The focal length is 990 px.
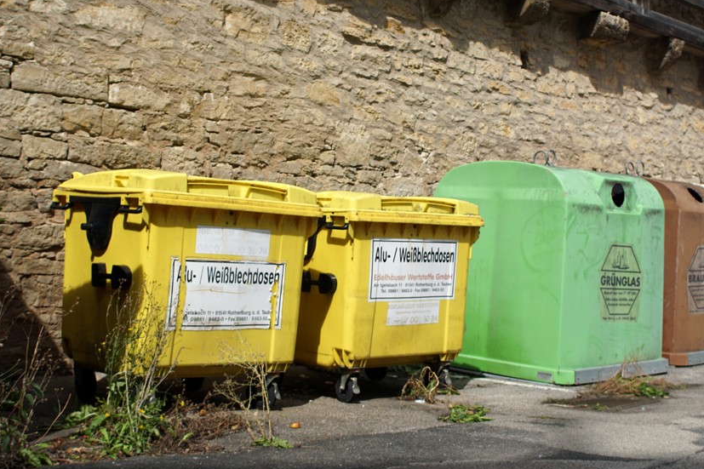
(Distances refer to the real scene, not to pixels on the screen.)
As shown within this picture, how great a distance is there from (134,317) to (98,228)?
578 millimetres

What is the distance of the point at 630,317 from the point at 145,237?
13.8ft

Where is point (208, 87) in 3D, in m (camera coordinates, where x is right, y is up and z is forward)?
(-1.08, 1.11, 7.50)

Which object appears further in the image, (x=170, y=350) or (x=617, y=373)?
(x=617, y=373)

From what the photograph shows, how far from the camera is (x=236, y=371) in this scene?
18.4ft

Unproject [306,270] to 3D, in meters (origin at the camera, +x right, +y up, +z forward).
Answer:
(-0.29, -0.23, 6.28)

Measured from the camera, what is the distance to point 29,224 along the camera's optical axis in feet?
21.1

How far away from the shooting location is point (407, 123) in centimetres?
908

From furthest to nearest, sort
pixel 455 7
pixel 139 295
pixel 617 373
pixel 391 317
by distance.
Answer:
pixel 455 7
pixel 617 373
pixel 391 317
pixel 139 295

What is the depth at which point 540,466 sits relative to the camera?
4616mm

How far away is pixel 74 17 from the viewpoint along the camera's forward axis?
6.76 m

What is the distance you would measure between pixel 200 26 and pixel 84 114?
1240 millimetres

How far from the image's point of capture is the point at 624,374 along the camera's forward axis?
7.62 meters

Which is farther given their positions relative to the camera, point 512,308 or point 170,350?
point 512,308

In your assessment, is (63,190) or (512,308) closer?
(63,190)

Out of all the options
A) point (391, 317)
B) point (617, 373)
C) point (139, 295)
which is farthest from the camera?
point (617, 373)

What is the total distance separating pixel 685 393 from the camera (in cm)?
721

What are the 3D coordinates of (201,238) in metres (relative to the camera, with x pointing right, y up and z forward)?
(-0.81, -0.02, 5.36)

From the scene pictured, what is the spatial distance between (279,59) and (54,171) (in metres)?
2.22

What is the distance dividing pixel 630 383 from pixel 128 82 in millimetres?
4204

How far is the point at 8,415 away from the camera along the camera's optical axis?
16.7 ft

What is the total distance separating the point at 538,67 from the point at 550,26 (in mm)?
533

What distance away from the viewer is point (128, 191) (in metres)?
5.23
